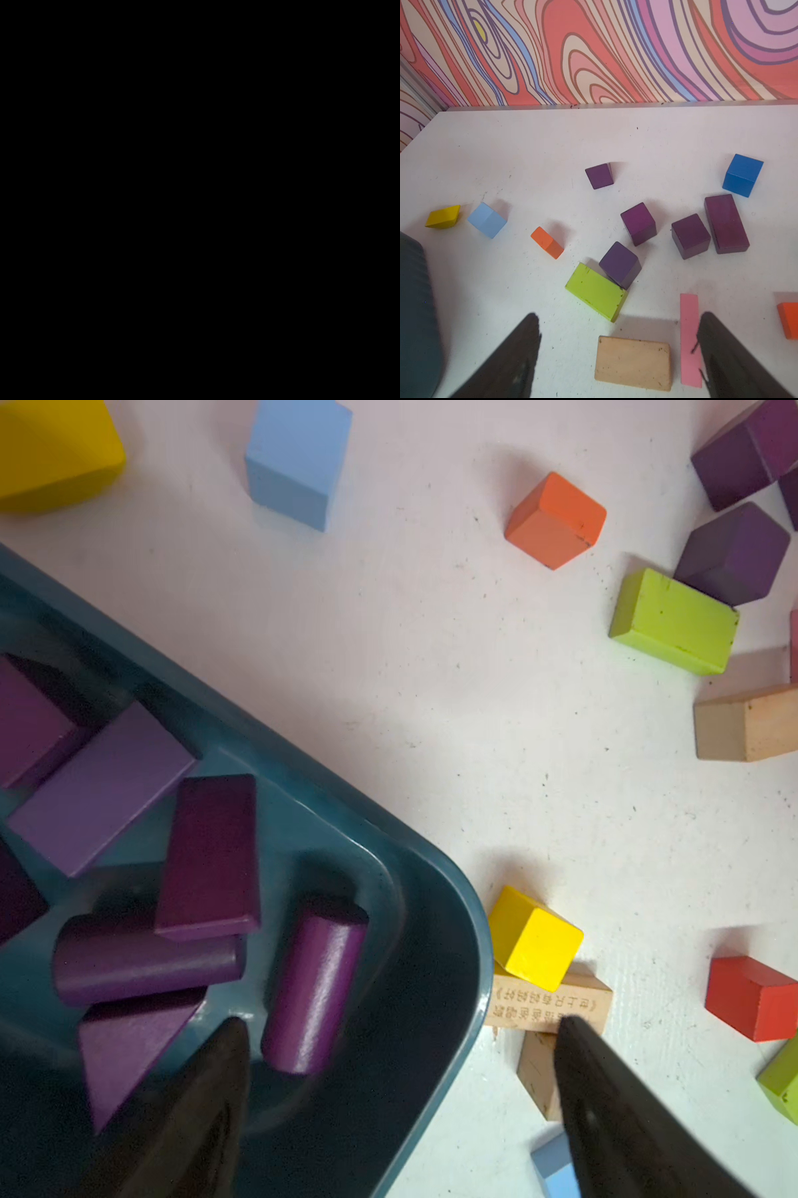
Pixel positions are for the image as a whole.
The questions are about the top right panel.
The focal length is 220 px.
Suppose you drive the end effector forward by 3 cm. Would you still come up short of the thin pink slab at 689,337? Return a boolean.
true

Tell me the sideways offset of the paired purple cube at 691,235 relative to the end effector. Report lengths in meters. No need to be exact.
0.07 m right

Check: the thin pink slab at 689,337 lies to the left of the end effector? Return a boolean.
false

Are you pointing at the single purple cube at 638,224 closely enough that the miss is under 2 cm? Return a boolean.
false

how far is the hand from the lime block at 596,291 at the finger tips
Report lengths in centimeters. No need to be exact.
14 cm

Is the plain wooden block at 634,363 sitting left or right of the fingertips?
right

